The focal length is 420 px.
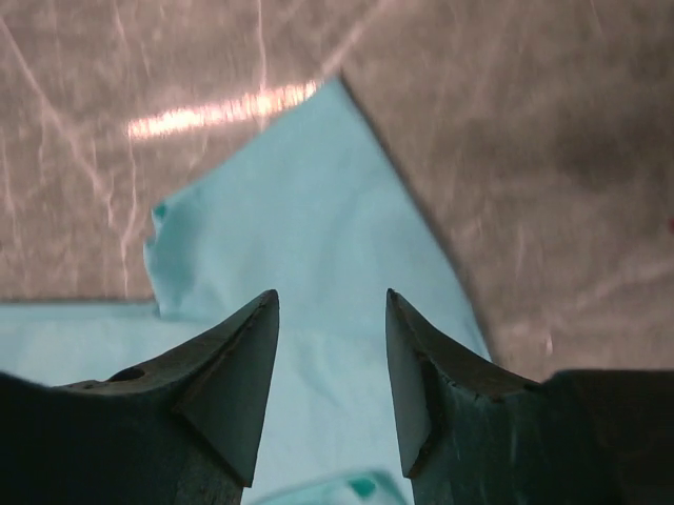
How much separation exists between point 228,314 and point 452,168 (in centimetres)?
16.0

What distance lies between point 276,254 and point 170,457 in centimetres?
18.2

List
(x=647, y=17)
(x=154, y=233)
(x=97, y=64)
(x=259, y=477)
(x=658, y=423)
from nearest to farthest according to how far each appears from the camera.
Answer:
(x=658, y=423), (x=647, y=17), (x=97, y=64), (x=154, y=233), (x=259, y=477)

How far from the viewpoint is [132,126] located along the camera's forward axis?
226 millimetres

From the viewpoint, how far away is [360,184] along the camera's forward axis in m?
0.218

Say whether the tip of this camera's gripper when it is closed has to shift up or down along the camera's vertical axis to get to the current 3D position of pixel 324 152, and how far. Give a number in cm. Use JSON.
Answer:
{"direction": "up", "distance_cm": 6.9}

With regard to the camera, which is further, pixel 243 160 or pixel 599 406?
pixel 243 160

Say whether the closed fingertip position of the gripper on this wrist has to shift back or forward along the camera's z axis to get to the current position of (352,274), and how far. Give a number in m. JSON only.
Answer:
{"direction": "forward", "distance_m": 0.088}

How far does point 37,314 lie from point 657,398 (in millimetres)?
350

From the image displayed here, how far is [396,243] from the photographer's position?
226mm

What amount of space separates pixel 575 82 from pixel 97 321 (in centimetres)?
31.4

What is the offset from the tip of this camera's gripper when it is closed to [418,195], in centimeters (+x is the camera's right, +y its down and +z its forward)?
(4.3, -4.7, 6.5)

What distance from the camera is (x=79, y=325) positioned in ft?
0.930

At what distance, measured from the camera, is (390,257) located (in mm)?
230

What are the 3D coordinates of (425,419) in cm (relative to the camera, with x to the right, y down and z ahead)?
(1.4, 3.0, 7.2)

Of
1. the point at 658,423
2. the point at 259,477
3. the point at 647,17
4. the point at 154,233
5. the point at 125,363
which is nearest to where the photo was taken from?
the point at 658,423

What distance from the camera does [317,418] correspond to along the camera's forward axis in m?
0.280

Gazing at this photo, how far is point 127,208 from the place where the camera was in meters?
0.245

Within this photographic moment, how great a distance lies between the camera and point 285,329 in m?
0.258

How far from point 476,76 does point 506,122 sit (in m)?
0.026

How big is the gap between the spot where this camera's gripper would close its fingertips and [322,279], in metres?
0.092

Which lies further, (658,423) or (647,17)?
(647,17)

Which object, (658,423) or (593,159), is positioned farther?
(593,159)

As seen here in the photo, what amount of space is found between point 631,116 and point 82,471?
22.9 centimetres

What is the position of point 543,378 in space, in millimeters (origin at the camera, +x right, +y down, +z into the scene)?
(117, 75, 242)

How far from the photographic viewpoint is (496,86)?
7.51 inches

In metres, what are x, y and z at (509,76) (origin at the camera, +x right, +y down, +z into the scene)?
(0.075, -0.080, 0.188)
